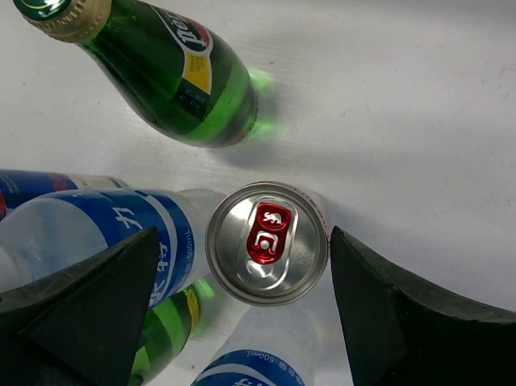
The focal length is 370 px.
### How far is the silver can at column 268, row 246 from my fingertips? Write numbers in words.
One centimetre.

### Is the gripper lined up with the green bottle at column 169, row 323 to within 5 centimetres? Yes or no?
No.

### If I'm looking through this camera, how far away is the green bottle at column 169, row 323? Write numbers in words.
Twenty-four centimetres.

